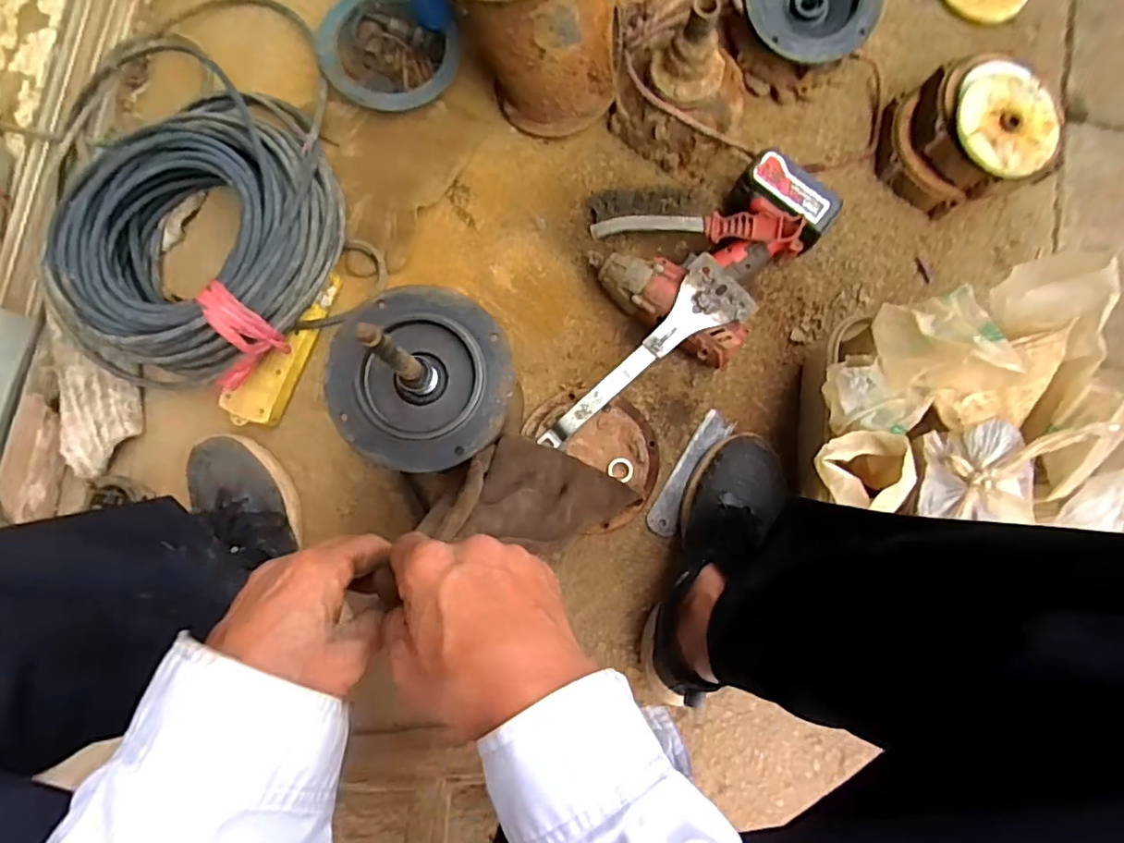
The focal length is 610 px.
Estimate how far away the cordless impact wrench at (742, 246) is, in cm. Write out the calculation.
Edge pixels: (778, 150), (646, 324)
Real size across the view ≈ 24.7 cm
Apparent size = sqrt((778 - 646)^2 + (324 - 150)^2) = 218 px
Distance = focal length * real size / apparent size = 610 * 24.7 / 218 = 69.1 cm
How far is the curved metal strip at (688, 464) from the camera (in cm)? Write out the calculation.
Edge pixels: (721, 414), (654, 534)
Real size across the view ≈ 15.5 cm
Apparent size = sqrt((721 - 654)^2 + (534 - 414)^2) = 137 px
Distance = focal length * real size / apparent size = 610 * 15.5 / 137 = 69.0 cm
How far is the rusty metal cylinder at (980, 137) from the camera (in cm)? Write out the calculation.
Edge pixels: (874, 170), (1056, 101)
Real size across the view ≈ 23.2 cm
Apparent size = sqrt((1056 - 874)^2 + (170 - 101)^2) = 195 px
Distance = focal length * real size / apparent size = 610 * 23.2 / 195 = 72.6 cm
